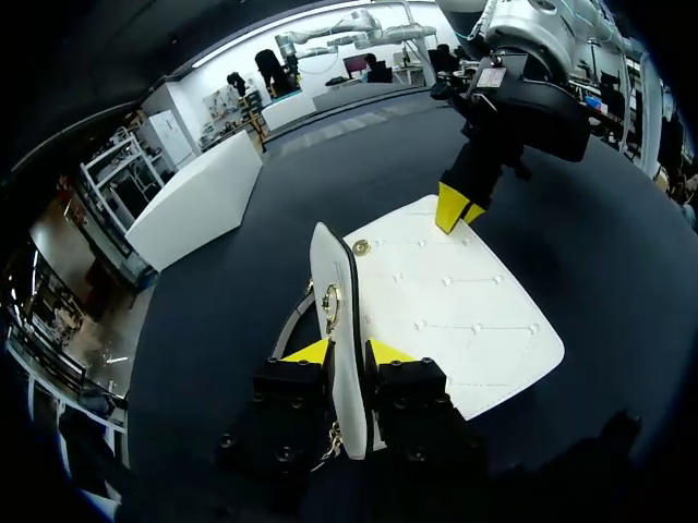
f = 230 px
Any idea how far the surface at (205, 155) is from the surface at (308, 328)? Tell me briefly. I get 680 millimetres.
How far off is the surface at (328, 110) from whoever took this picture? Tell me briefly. The surface at (328, 110) sits about 1120 millimetres away.
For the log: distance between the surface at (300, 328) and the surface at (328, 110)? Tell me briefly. My estimate is 1282 millimetres.
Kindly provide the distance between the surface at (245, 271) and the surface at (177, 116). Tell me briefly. approx 5701 millimetres
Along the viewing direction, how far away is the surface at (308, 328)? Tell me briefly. About 237 millimetres.
